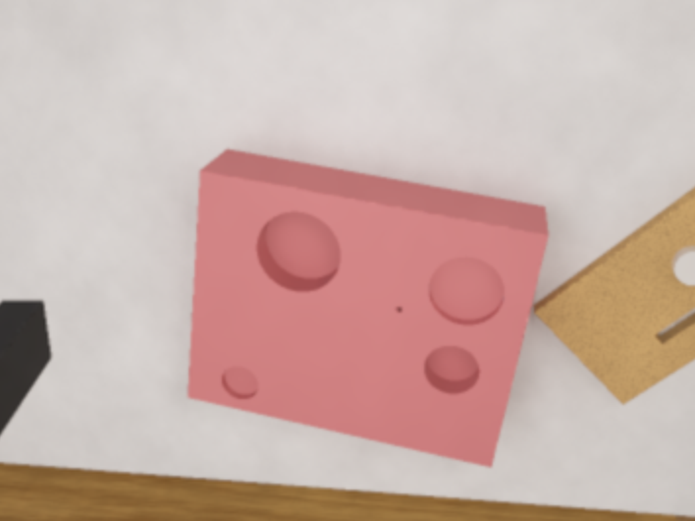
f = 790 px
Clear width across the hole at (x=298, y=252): 53 millimetres
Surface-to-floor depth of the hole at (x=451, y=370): 16 millimetres
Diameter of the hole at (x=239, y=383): 25 millimetres
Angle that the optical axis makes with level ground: 64°
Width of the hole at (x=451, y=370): 34 millimetres
